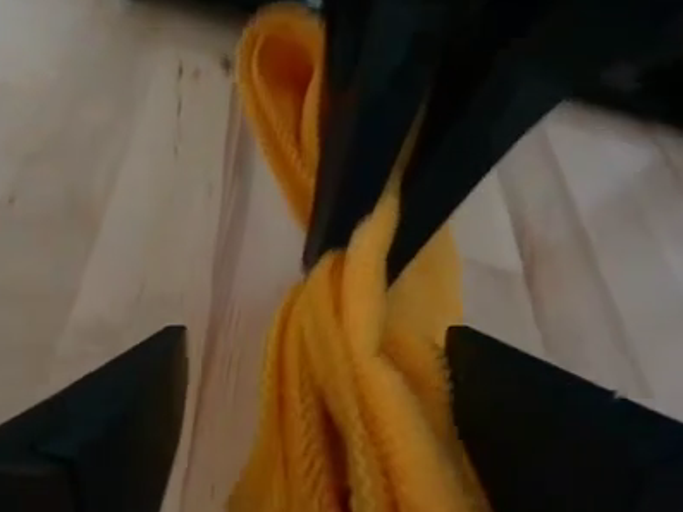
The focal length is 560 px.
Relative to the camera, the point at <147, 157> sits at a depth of 22.9cm.
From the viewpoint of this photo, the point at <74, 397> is 6.9cm away.
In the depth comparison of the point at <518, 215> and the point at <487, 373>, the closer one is the point at <487, 373>.
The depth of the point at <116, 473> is 6.8cm.
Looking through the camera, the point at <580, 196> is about 32.5cm away.
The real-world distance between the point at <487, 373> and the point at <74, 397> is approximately 6.2cm.
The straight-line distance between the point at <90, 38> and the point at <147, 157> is 8.8cm.
